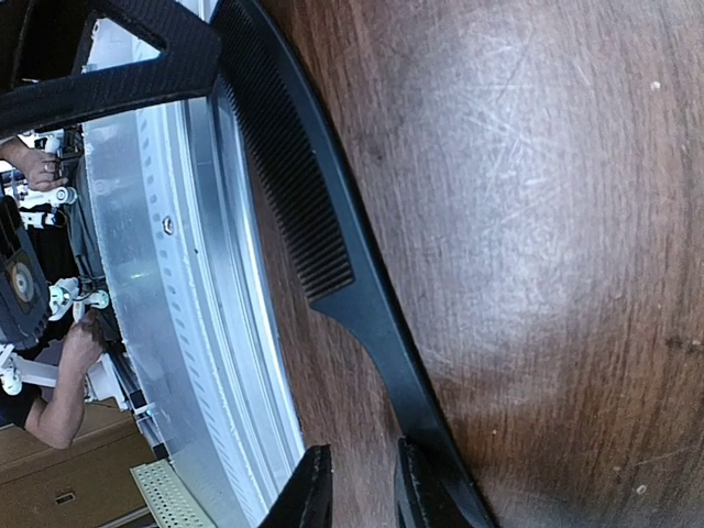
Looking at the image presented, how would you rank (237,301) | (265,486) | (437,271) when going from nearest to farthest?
(437,271) → (237,301) → (265,486)

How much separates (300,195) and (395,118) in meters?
0.037

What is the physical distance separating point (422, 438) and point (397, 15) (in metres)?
0.099

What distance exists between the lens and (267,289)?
0.422 feet

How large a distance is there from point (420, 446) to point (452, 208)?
0.204ft

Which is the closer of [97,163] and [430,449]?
[430,449]

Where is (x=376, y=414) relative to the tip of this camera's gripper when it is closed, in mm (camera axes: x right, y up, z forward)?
(4, 10, 10)

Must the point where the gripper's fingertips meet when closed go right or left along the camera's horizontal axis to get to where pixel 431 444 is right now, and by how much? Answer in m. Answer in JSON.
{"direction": "right", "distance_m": 0.017}

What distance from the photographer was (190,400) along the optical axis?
0.258 metres

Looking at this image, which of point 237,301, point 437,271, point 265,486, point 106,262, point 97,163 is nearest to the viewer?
point 437,271

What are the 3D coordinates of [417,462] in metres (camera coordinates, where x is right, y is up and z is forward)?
(0.014, -0.047, 0.079)

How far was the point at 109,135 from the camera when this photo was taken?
0.283 metres

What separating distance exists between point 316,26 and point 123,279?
380 millimetres

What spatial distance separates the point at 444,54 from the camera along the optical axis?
6.2cm

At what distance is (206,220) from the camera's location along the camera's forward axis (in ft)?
0.488

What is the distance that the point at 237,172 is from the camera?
123mm

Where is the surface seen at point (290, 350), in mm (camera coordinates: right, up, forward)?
(-23, -31, 127)

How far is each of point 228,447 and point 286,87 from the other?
0.223m

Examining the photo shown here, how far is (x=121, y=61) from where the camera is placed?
0.216 meters

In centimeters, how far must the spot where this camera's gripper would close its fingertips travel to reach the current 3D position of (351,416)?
2.0

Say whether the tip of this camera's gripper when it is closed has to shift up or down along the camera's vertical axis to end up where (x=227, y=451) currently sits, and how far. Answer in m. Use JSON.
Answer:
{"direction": "down", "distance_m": 0.077}

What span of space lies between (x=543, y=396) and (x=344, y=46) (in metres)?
0.087

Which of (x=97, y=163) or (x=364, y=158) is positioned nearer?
(x=364, y=158)

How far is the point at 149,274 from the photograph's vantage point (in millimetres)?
249

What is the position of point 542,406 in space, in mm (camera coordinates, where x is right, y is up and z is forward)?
(37, -29, 65)

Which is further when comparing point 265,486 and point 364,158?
point 265,486

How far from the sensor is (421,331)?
0.083 m
